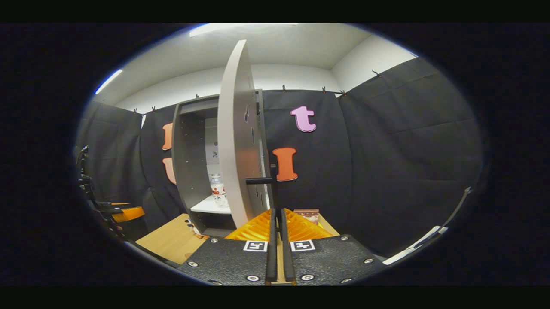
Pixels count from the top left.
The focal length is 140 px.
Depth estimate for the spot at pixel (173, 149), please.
About 48.8 centimetres.
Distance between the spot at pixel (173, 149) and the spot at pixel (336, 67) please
They're about 257.6 centimetres apart.
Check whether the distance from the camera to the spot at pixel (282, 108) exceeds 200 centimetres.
No.
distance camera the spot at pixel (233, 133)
The camera is 12.4 centimetres from the spot at pixel (233, 133).
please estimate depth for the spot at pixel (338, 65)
161.6 centimetres, roughly.
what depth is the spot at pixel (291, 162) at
107.7 centimetres or so.
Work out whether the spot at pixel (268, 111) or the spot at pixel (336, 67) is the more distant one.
The farther one is the spot at pixel (336, 67).
